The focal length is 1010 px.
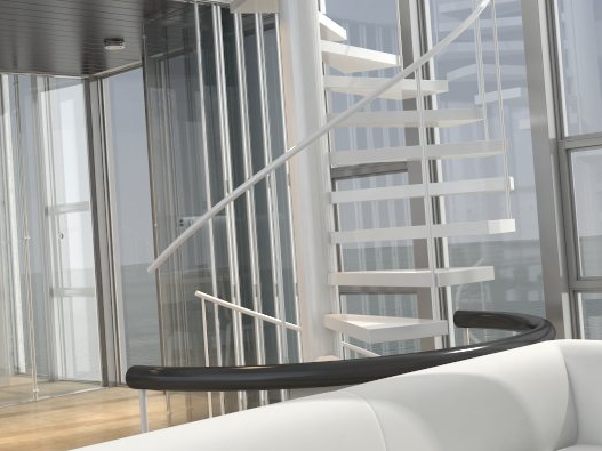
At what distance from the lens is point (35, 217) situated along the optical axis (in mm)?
8394

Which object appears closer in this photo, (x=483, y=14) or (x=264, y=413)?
(x=264, y=413)

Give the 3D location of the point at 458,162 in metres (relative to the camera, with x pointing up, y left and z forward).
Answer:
(0.38, -0.95, 6.06)

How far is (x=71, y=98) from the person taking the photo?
8715mm

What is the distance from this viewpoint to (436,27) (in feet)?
20.1

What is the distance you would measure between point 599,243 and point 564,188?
0.35 meters

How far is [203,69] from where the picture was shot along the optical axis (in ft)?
21.0

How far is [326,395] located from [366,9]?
3996 millimetres

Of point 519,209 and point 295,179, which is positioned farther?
point 519,209

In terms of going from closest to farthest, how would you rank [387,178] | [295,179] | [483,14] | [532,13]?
[295,179]
[532,13]
[483,14]
[387,178]

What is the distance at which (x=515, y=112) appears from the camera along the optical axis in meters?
5.74

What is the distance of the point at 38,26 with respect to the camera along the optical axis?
265 inches

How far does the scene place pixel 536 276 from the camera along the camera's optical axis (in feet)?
18.7

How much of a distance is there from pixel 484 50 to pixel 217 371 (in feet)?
9.27

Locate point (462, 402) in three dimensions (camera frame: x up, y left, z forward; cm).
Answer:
(-57, -52, 330)

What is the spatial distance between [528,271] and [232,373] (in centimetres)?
237

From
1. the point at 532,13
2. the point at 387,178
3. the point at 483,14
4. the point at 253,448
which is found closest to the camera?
the point at 253,448

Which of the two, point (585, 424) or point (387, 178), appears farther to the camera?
point (387, 178)

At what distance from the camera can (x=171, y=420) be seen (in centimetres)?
668

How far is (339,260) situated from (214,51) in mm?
1631

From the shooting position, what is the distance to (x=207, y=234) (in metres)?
6.24

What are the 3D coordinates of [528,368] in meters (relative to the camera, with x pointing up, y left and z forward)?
(-0.51, -0.81, 3.61)

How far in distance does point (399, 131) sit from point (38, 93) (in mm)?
3532
